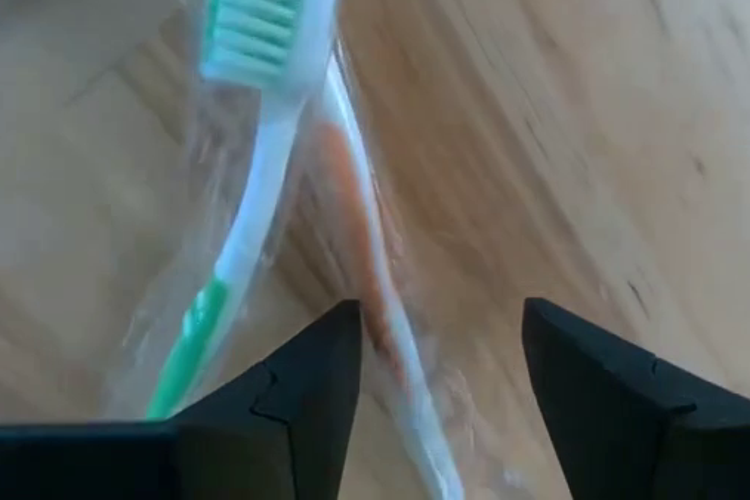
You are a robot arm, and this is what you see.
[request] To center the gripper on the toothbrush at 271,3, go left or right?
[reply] The side of the gripper that the toothbrush at 271,3 is on is the left.
